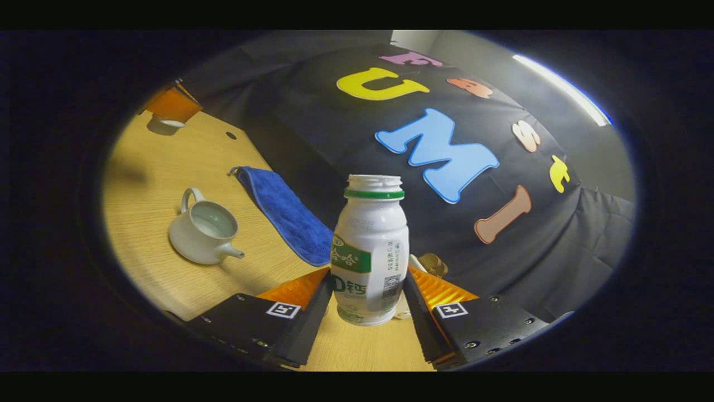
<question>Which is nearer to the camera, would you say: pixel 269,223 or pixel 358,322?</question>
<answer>pixel 358,322</answer>
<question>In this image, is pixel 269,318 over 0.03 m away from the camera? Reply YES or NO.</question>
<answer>YES</answer>
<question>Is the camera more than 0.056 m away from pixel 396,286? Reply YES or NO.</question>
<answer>YES</answer>
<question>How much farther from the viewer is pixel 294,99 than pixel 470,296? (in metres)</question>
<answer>approximately 0.524 m</answer>
